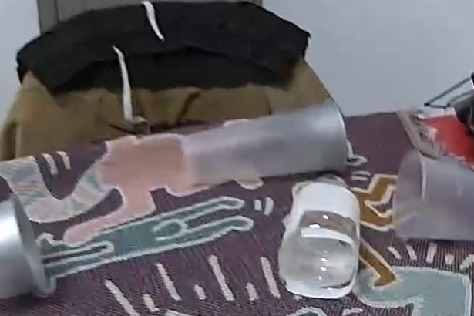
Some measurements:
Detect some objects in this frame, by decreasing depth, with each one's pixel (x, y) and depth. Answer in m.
clear plastic cup: [312, 139]; 0.527 m
clear plastic bottle: [320, 246]; 0.354 m

